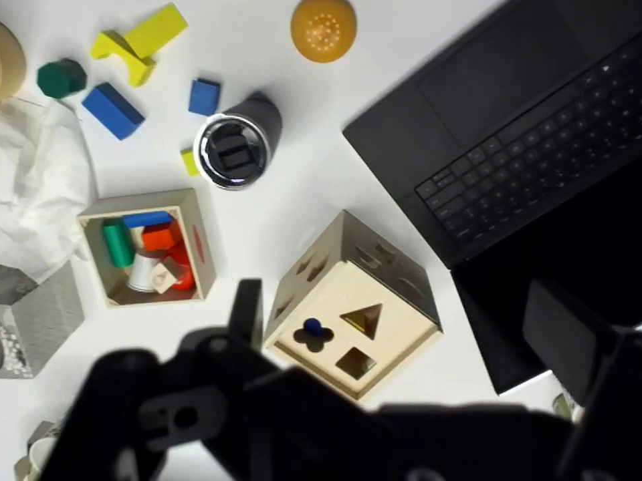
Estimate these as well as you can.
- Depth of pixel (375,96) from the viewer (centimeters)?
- Around 55.8 cm.
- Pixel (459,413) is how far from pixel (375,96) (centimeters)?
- Estimated: 50.3 cm.
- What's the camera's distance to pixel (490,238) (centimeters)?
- 60.8 cm, roughly.
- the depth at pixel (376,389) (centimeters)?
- 55.1 cm.
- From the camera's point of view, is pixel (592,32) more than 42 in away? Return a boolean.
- False
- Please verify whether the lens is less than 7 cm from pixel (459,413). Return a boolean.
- False
